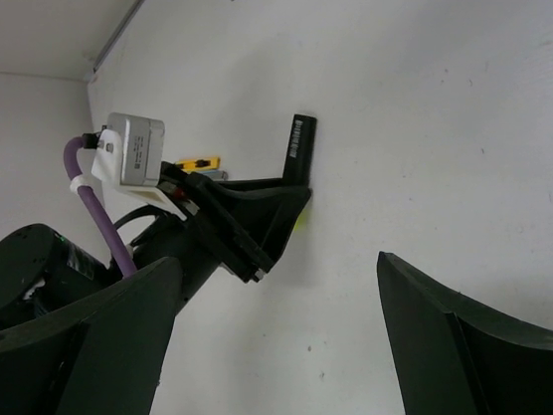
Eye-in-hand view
What's the camera's distance to point 334,161?
About 335 mm from the camera.
Is it the case that point 188,220 is closer to the camera than point 132,369? Return a boolean.
false
Tell me which of point 315,414 and point 452,277 sits nearer to the lens.
Point 452,277 is closest.
How far apart are point 98,362 and point 315,414 in real space, point to point?
Estimated: 346 mm.
